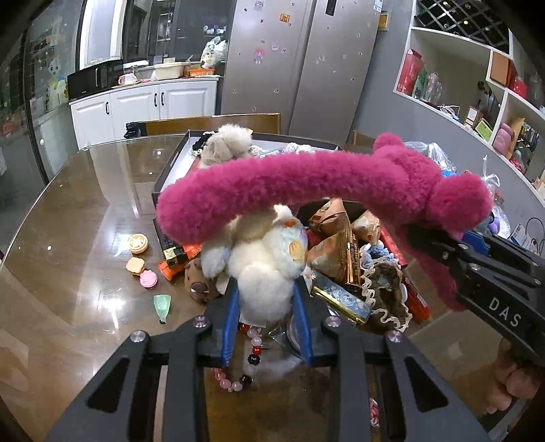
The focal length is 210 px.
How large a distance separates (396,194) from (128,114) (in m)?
1.83

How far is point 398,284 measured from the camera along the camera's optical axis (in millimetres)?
192

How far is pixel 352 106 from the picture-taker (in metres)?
1.19

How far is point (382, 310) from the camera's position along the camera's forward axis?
0.17 meters

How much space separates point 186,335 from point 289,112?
136.0cm

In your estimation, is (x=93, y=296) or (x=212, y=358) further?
(x=93, y=296)

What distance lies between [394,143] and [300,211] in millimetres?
136

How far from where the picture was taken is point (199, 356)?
0.205 feet

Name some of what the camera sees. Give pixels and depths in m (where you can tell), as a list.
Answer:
- bead bracelet [255, 342]
- open box [170, 167]: 0.269 m
- brown plush [199, 284]: 0.150 m
- white plush [262, 265]: 0.110 m
- glossy glass-topped table [85, 211]

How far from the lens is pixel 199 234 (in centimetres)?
10.8

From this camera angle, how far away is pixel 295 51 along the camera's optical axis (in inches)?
34.62

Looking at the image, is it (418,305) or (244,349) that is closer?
(244,349)

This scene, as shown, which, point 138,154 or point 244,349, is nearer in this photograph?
point 244,349

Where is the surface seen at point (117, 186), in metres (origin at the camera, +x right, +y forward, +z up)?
(-0.246, 0.274, 0.068)

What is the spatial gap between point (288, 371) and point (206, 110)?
1.71 metres

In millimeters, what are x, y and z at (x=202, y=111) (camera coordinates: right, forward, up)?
(-505, 1403, 913)

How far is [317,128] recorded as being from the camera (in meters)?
1.28

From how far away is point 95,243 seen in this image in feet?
0.63
